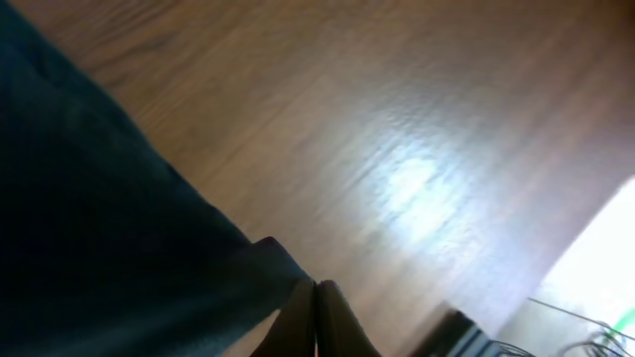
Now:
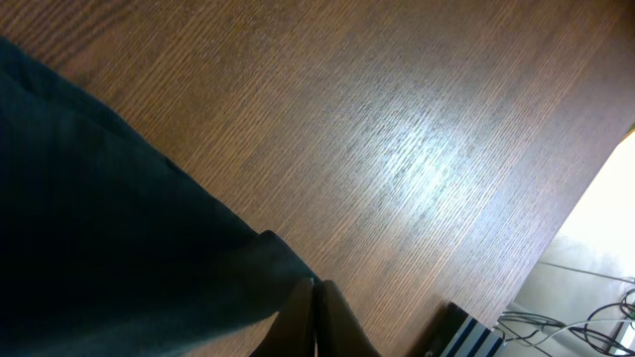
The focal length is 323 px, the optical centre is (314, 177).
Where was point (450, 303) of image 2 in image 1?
[458, 312]
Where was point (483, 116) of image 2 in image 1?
[513, 138]
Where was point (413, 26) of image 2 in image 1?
[464, 43]
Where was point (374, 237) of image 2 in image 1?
[399, 237]
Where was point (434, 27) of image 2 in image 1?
[482, 47]
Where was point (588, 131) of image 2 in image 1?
[603, 167]
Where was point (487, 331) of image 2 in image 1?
[489, 343]
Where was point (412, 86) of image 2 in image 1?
[455, 99]
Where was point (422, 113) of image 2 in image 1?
[460, 126]
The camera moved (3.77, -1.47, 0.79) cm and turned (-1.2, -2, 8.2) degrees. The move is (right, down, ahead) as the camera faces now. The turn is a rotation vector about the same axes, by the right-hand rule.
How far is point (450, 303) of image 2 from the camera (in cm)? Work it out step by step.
In image 1: (458, 312)
Lens distortion: small
Corrected for the turn = (458, 312) rotated by (1.2, 2, -8.2) degrees = (488, 284)
Disparity in x = 488 - 450 = 38 px
Pixels from centre = 488 - 314 = 174 px
Depth = (focal length * move right - pixels from centre * move ahead) / disparity = (323 * 3.77 - 174 * 0.79) / 38 = (1217.71 - 137.46) / 38 = 1080.25 / 38 = 28.4 cm
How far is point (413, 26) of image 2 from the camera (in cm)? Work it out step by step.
In image 1: (464, 43)
Lens distortion: small
Corrected for the turn = (464, 43) rotated by (1.2, 2, -8.2) degrees = (458, 11)
Disparity in x = 458 - 413 = 45 px
Pixels from centre = 458 - 314 = 144 px
Depth = (focal length * move right - pixels from centre * move ahead) / disparity = (323 * 3.77 - 144 * 0.79) / 45 = (1217.71 - 113.76) / 45 = 1103.95 / 45 = 24.5 cm
